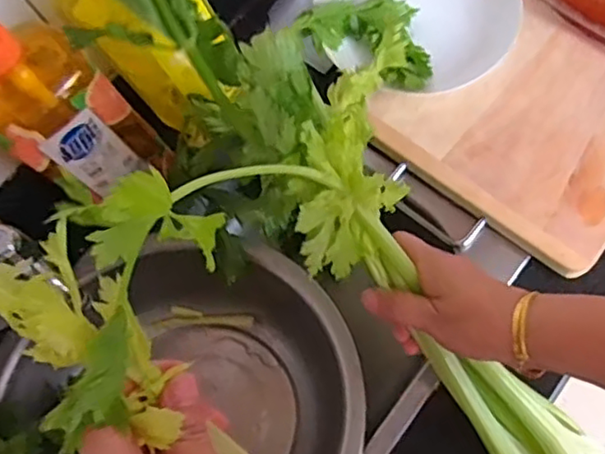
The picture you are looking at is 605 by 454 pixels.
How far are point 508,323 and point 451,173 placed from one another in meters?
0.232

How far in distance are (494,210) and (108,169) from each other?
0.345m

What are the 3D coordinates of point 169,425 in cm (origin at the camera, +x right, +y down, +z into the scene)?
(-5.4, 8.3, 27.7)

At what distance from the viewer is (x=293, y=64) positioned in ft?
1.290

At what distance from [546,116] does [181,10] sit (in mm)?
360

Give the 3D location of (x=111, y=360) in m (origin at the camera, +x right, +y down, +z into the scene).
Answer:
(-0.078, 0.056, 0.278)

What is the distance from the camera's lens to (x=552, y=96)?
23.64 inches

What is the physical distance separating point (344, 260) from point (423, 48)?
32.0 cm

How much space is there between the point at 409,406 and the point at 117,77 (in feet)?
1.314

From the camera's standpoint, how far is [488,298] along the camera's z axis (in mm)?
398

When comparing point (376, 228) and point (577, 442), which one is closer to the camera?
point (376, 228)

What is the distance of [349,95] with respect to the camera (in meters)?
0.421

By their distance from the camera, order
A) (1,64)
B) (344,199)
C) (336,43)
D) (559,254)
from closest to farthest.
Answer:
1. (344,199)
2. (1,64)
3. (559,254)
4. (336,43)

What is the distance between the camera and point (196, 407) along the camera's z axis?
303mm

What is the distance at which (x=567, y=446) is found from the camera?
483mm

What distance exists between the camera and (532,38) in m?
0.621

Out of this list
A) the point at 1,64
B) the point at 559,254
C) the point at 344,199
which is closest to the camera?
the point at 344,199

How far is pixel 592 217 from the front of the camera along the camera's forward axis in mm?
550

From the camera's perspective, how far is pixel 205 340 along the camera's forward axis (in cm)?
70.1

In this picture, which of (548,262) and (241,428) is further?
(241,428)

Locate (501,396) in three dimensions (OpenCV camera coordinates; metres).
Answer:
(0.152, 0.130, 0.471)

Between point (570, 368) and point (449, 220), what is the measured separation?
0.260 m
